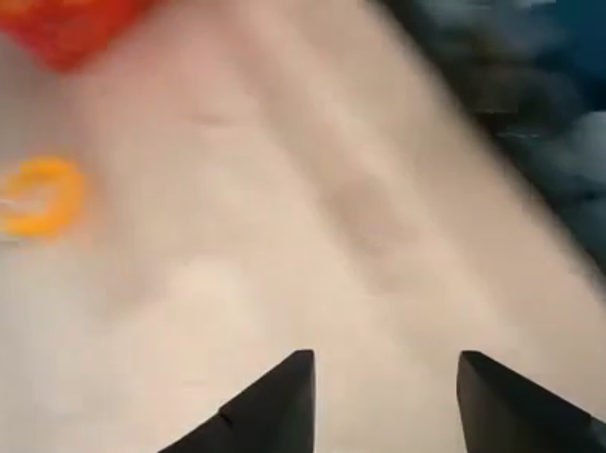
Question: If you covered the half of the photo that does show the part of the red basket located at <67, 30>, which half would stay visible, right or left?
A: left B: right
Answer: B: right

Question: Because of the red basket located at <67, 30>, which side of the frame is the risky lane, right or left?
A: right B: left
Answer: B: left

